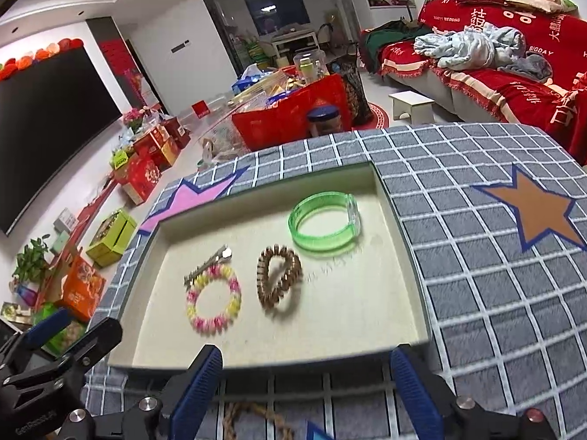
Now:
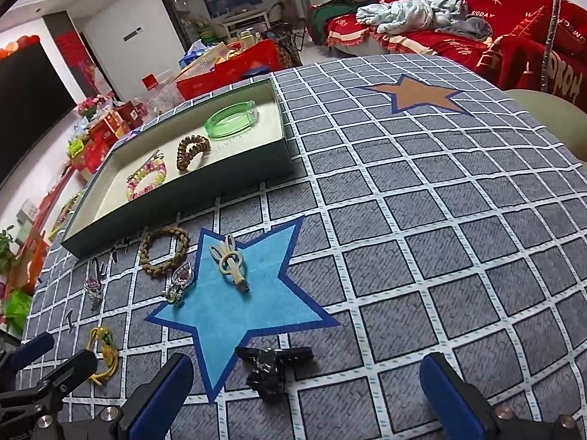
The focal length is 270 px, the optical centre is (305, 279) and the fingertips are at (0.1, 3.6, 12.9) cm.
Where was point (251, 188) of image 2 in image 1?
[372, 374]
